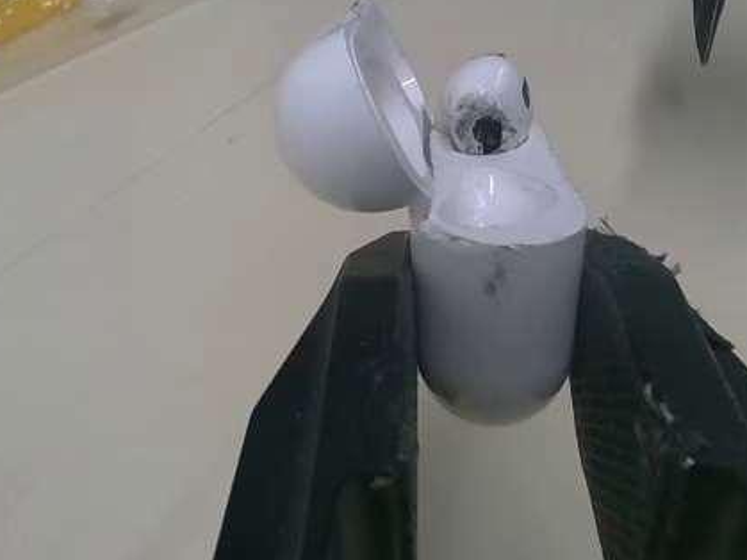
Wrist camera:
depth of the earbud seen at (485, 118)
In m, please. 0.079
Can you estimate how wide the earbud seen at (485, 118) actually is, in m? 0.010
